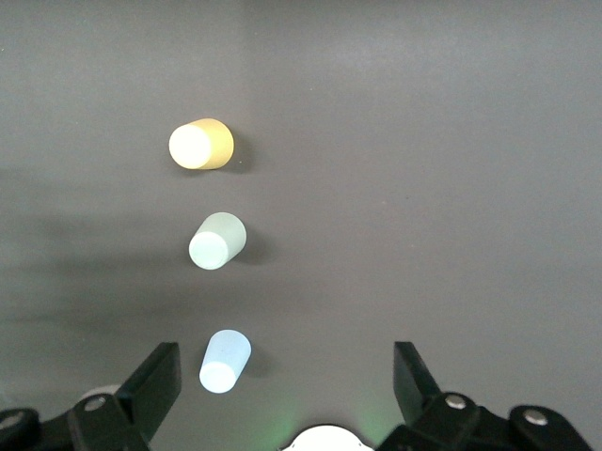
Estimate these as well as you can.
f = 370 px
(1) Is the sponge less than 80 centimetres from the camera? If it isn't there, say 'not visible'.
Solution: not visible
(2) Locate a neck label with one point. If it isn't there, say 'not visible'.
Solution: not visible
(3) What's the distance between the blue cup at [226, 360] and the spot at [119, 17]? If it isn't there, say 'not visible'.
Solution: 52.8 centimetres
(4) Is the spot at [428, 194] less than 20 centimetres from the camera?
Solution: no
